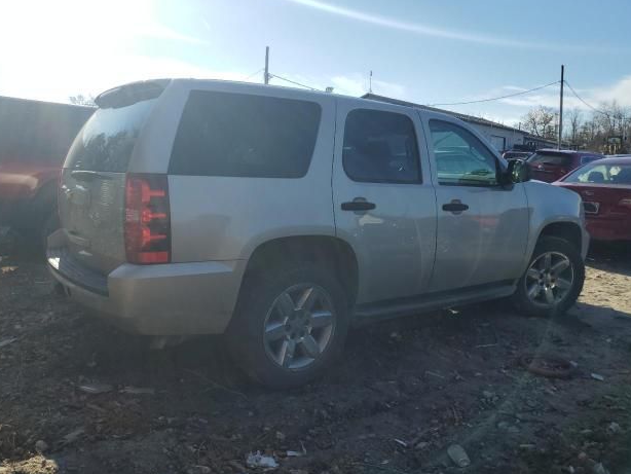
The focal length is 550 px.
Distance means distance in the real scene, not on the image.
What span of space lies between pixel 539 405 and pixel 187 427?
230 centimetres

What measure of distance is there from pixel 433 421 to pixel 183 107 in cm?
246

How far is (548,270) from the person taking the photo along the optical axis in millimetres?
5657

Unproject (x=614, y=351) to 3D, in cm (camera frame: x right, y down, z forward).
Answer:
(261, 100, 482)

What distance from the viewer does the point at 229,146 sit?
341 cm

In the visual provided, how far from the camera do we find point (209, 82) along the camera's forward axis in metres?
3.43

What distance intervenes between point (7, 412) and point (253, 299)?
1.58 meters

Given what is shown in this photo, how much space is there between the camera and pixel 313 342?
3.77m

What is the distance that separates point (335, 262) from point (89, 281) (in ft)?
5.43

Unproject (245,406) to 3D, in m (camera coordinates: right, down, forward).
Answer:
(-0.45, 1.08, 3.49)

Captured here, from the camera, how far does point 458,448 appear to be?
122 inches

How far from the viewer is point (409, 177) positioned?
4282 millimetres

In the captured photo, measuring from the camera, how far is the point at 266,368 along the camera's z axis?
3.55 m

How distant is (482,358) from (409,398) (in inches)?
42.9

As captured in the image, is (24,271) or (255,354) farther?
(24,271)

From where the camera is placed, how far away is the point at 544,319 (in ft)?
18.4

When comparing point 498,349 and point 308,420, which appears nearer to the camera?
point 308,420

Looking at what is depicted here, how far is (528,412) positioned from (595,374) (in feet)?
3.45

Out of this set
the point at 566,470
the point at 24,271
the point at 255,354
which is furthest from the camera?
the point at 24,271

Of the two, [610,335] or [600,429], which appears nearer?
[600,429]

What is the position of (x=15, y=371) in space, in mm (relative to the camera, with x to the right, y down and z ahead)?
(-2064, 927, 3784)

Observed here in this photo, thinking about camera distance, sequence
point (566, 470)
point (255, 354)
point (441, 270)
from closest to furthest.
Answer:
point (566, 470)
point (255, 354)
point (441, 270)

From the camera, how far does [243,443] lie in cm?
307
